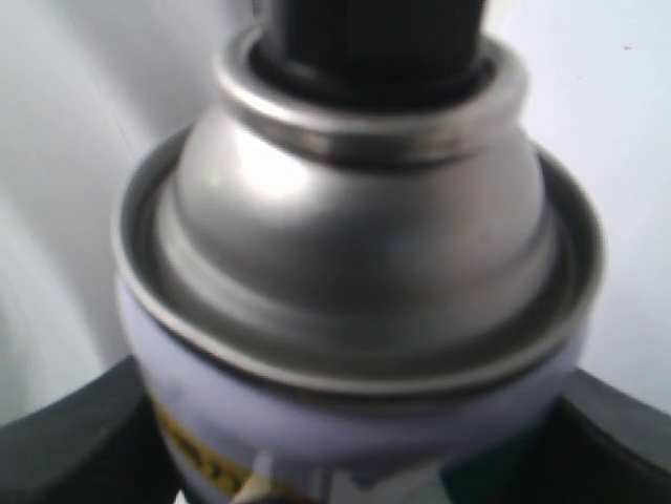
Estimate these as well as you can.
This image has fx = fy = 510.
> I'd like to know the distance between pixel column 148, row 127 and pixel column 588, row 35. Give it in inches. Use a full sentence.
A straight line from pixel column 148, row 127 to pixel column 588, row 35 would be 24.8 in long.
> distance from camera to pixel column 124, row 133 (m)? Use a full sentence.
The distance from the camera to pixel column 124, row 133 is 0.695 m.
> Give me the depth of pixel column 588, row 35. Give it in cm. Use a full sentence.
The z-distance from the camera to pixel column 588, row 35 is 17.0 cm.
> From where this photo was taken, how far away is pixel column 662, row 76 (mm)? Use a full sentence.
From where the picture was taken, pixel column 662, row 76 is about 147 mm away.
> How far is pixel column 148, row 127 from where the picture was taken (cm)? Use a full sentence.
The estimated depth of pixel column 148, row 127 from the camera is 70.1 cm.
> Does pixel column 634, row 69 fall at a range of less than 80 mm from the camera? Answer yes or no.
No.
